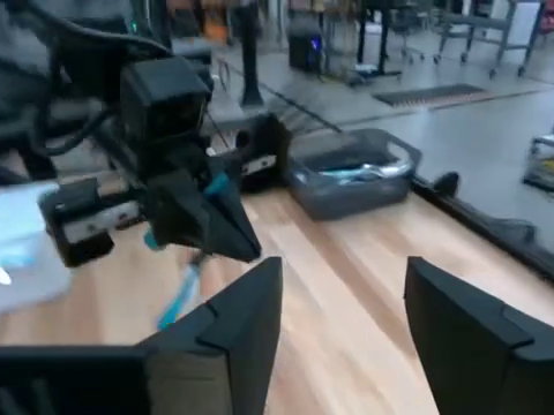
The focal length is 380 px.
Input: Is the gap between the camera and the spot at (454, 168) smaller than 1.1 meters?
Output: no
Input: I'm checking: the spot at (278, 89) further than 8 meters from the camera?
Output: no
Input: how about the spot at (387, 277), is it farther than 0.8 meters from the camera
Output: no
